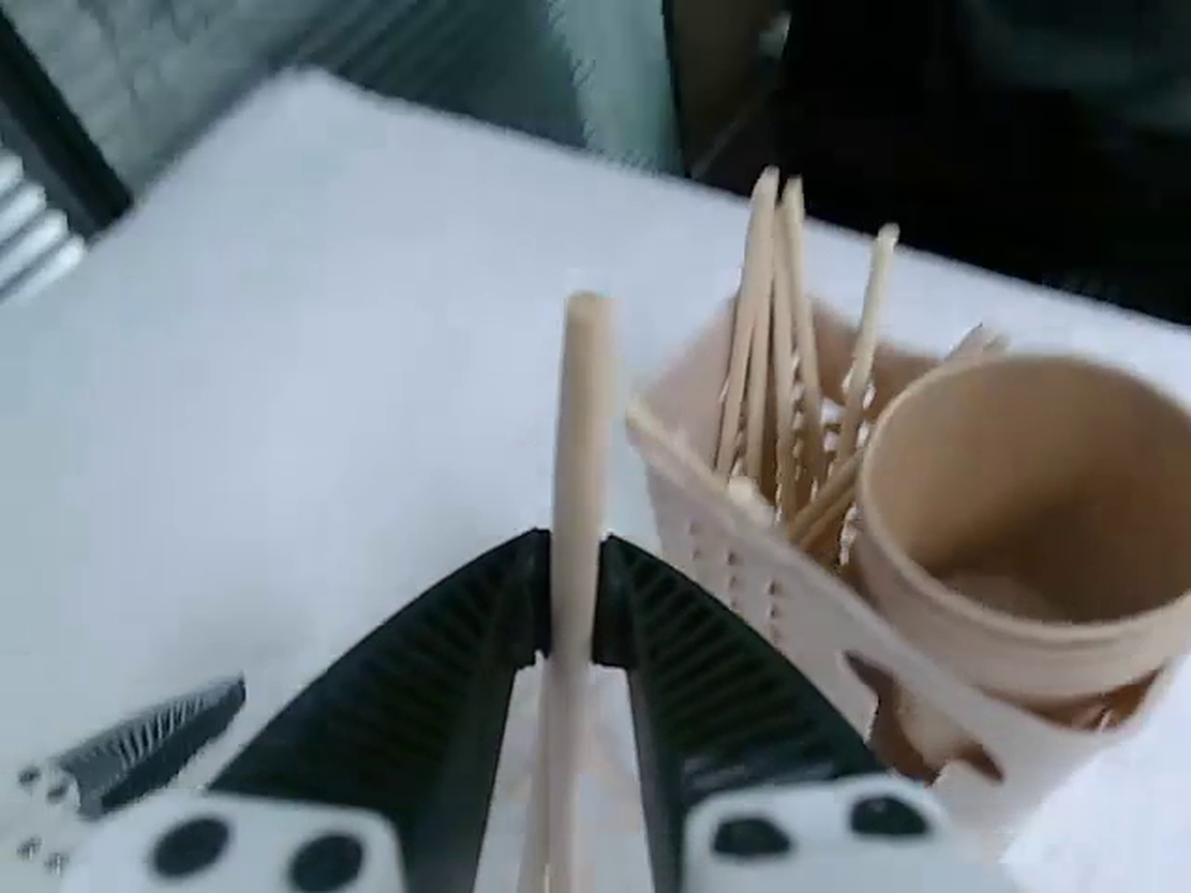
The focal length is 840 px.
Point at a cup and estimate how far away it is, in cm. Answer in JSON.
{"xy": [1024, 547], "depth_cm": 24.2}
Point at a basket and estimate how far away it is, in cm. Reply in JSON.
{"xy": [795, 596], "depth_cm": 23.6}
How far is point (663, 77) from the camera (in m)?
1.115
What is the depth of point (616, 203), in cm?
58.2
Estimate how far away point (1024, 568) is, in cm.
24.5
